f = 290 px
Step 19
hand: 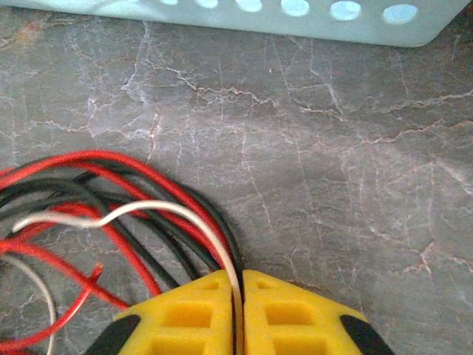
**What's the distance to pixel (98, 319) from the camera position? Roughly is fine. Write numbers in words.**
twelve centimetres

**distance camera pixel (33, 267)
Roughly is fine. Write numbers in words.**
thirteen centimetres

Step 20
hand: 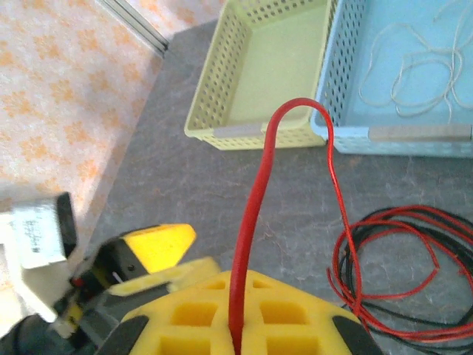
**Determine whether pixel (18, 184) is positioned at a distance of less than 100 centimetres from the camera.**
yes

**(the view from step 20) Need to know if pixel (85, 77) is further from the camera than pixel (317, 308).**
yes

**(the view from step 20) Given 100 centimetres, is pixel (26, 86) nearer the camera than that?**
yes

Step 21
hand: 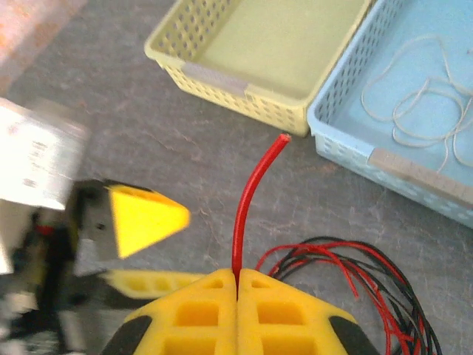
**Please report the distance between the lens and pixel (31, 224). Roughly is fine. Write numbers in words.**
sixteen centimetres

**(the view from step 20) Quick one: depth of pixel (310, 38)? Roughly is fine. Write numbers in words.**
forty-eight centimetres

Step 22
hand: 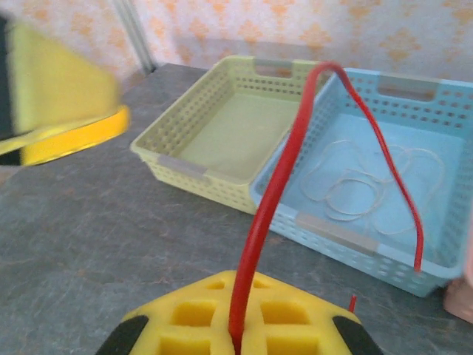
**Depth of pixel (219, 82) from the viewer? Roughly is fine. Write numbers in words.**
fifty-seven centimetres

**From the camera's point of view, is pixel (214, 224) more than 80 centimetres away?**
no

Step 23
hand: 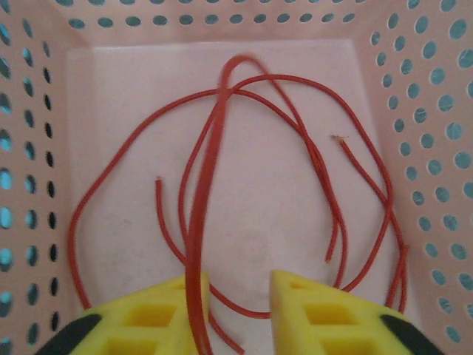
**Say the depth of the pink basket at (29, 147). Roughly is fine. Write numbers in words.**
twelve centimetres

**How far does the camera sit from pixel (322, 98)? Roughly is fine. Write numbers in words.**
nineteen centimetres

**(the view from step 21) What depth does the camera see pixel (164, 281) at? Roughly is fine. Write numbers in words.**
fourteen centimetres

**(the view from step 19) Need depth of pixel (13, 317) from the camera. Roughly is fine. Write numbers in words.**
thirteen centimetres

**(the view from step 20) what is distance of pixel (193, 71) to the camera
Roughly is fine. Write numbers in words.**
sixty-five centimetres

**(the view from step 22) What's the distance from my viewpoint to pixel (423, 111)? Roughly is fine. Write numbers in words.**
forty-three centimetres

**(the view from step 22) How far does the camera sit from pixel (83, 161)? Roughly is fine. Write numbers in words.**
fifty-seven centimetres

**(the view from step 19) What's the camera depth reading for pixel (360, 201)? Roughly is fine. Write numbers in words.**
ten centimetres

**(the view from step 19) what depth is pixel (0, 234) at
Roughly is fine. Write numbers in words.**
thirteen centimetres

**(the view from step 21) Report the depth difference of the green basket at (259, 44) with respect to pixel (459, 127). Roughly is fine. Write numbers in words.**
ten centimetres

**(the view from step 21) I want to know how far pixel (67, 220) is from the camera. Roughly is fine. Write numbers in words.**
sixteen centimetres

